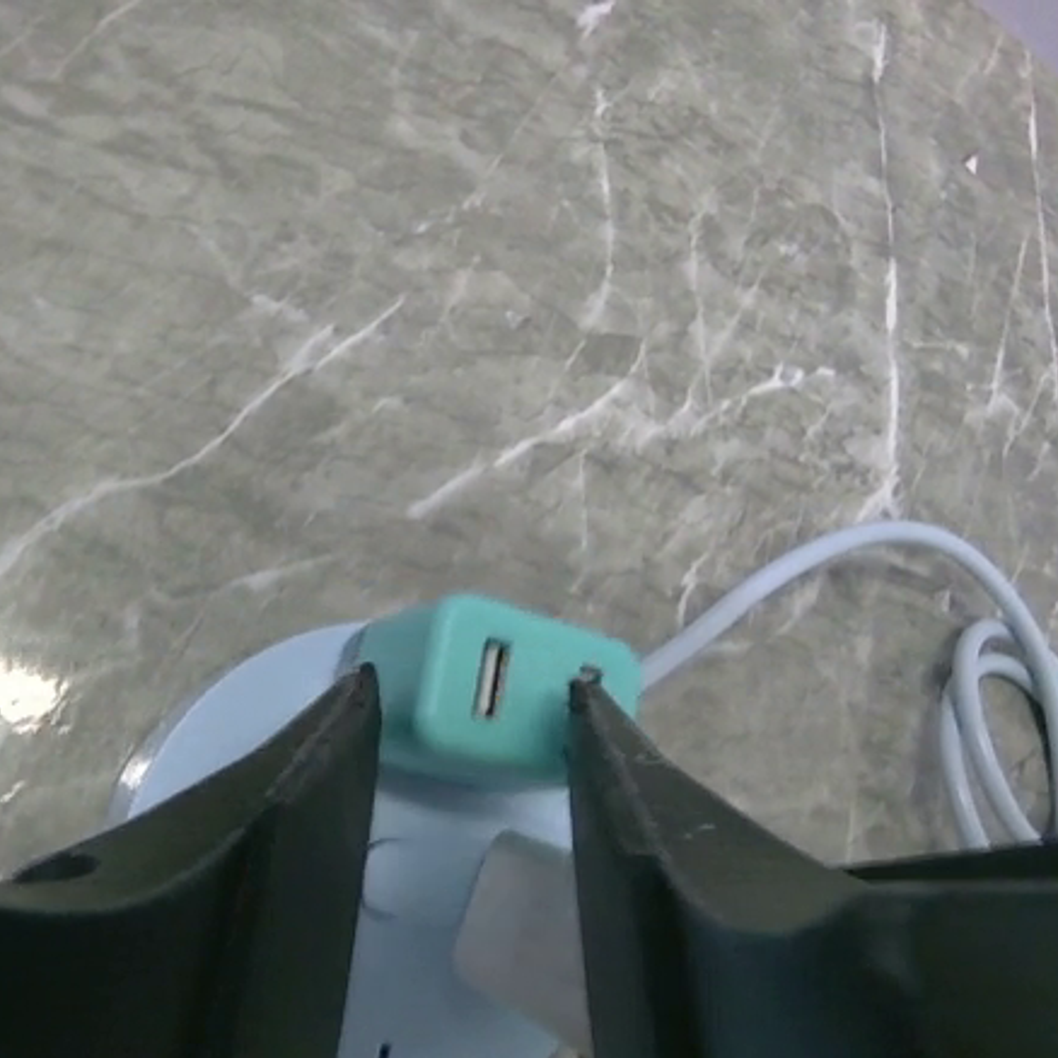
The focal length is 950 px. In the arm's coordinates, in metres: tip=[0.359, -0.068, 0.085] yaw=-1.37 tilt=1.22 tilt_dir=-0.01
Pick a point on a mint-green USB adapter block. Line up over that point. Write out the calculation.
Mint-green USB adapter block: at (474, 670)
Spot straight below the gripper: (473, 698)
Error right in the picture: about -0.001 m
Error up in the picture: about 0.004 m
Picture right, in the arm's axes = (cos(yaw), sin(yaw)) = (cos(-1.37), sin(-1.37)) = (0.199, -0.980)
Picture up, in the arm's axes = (-sin(yaw), cos(yaw)) = (0.980, 0.199)
Move = error right * picture right + error up * picture up = -0.001 * (0.199, -0.980) + 0.004 * (0.980, 0.199) = (0.004, 0.002) m
New position = tip + move = (0.359, -0.068) + (0.004, 0.002) = (0.363, -0.066) m
Distance to move = sqrt(0.004^2 + 0.002^2) = 0.004 m
Lined up before moving (within 0.02 m)? 0.004 < 0.02, so yes
